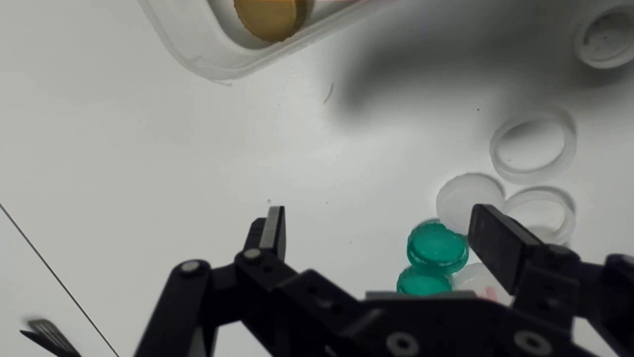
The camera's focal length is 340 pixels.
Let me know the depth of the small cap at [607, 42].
16.1 cm
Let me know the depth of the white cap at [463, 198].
21.5 cm
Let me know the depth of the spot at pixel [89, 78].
24.2 cm
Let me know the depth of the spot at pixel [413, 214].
23.3 cm
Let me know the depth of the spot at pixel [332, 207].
24.6 cm
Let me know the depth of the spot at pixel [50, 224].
33.7 cm
